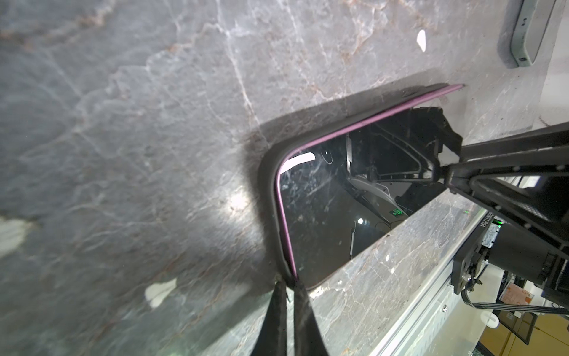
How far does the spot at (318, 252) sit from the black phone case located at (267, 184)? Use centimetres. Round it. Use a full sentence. Taking depth into account, the black phone case located at (267, 184) and the spot at (318, 252) are 4 cm apart.
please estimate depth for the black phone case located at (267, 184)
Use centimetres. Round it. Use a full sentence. The black phone case located at (267, 184) is at a depth of 8 cm.
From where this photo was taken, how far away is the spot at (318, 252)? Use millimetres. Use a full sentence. The camera sees the spot at (318, 252) at a depth of 99 mm.
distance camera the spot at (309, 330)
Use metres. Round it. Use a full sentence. The spot at (309, 330) lies at roughly 0.06 m from the camera.
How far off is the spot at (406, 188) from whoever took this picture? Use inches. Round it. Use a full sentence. The camera sees the spot at (406, 188) at a depth of 5 in.
